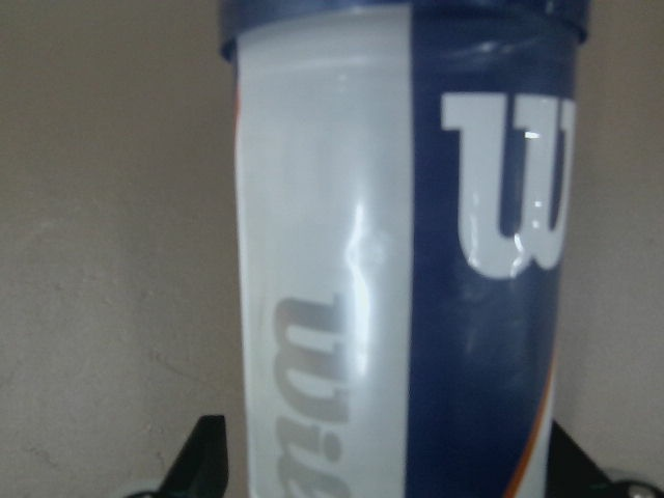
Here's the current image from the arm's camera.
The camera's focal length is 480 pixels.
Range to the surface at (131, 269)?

0.152 m or so.

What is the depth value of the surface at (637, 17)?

About 0.145 m from the camera.

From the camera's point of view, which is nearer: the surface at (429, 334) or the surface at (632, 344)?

Should be the surface at (429, 334).

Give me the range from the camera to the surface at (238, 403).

The surface at (238, 403) sits about 0.162 m away.

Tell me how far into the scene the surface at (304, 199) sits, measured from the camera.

0.085 m from the camera.

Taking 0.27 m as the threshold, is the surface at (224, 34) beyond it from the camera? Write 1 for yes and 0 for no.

0

